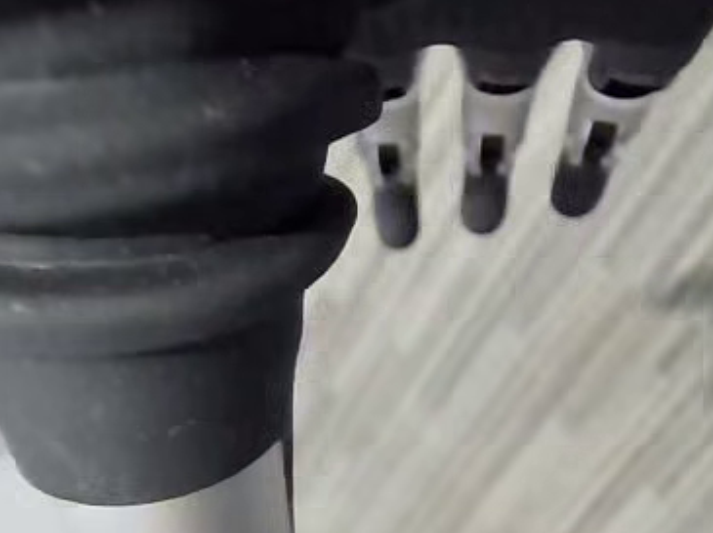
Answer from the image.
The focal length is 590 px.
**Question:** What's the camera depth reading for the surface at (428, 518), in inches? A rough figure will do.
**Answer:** 27

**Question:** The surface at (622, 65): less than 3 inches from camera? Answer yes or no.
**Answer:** no

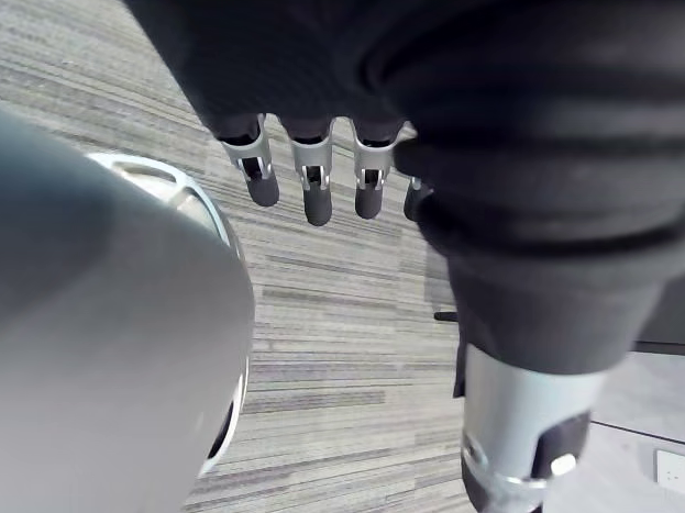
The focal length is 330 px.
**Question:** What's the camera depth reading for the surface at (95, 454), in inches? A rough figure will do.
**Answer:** 3

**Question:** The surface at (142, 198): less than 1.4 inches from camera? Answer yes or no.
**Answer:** no

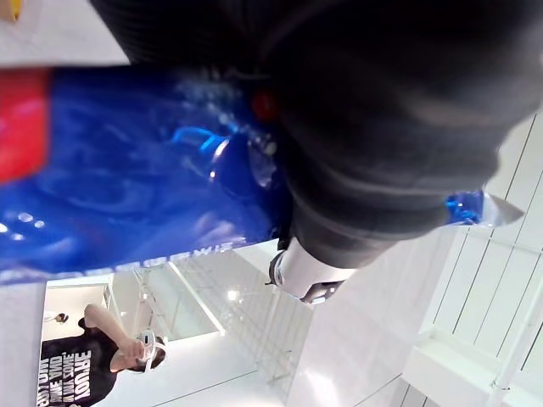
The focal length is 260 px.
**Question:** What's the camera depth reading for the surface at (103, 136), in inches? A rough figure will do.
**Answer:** 2

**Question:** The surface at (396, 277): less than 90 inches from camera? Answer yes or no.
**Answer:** yes

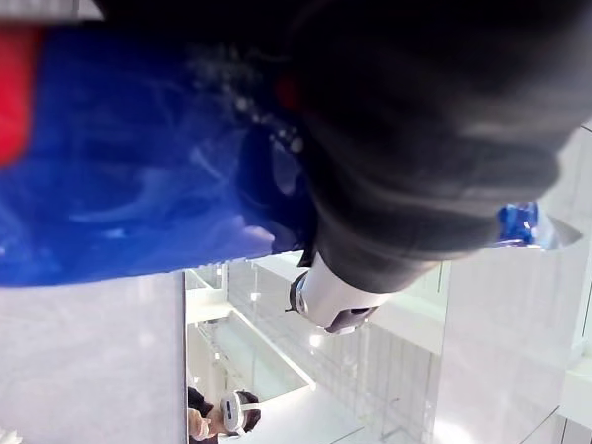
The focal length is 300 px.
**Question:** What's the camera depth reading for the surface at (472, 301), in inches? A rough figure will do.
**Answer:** 40

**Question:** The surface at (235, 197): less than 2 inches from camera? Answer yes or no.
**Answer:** no

